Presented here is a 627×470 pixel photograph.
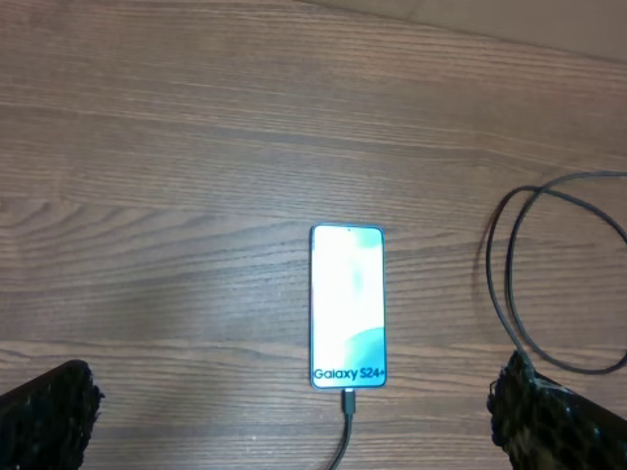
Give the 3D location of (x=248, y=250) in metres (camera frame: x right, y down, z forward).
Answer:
(-0.063, 0.015, 0.410)

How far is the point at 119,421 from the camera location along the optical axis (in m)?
0.355

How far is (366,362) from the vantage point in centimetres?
40.9

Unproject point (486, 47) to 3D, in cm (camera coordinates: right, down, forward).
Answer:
(21.5, -23.4, 53.1)

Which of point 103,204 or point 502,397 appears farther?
point 103,204

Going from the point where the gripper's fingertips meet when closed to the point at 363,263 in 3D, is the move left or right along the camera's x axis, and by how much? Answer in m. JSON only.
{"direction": "right", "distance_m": 0.053}

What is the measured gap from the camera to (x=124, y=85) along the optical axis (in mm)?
410

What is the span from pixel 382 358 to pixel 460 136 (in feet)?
0.884

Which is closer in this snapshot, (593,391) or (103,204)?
(103,204)

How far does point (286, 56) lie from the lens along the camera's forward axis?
1.510 ft

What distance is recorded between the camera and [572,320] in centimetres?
48.7

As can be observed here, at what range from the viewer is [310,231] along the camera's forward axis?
429 mm

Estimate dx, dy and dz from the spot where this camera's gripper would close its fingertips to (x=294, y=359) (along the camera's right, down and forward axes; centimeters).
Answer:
(-1.5, 8.4, 30.6)

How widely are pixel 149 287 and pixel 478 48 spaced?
47.3cm

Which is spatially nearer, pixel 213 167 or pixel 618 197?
pixel 213 167

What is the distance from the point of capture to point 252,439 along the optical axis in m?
0.379

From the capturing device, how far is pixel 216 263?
0.400m

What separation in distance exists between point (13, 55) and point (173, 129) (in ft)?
0.528

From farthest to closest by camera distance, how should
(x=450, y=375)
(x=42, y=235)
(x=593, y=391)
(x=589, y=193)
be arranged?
(x=589, y=193), (x=593, y=391), (x=450, y=375), (x=42, y=235)

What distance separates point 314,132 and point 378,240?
13.3cm

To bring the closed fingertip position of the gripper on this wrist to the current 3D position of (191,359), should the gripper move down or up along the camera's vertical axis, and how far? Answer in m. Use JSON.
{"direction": "down", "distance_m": 0.078}

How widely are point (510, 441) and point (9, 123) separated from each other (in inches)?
17.84

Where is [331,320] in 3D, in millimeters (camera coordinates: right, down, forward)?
(17, 82, 409)

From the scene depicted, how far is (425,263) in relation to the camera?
17.89 inches

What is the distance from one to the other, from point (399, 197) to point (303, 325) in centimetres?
17.1

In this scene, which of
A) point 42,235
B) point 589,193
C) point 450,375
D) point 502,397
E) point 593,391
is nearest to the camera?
point 502,397

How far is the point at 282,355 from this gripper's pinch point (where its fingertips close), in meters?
0.315
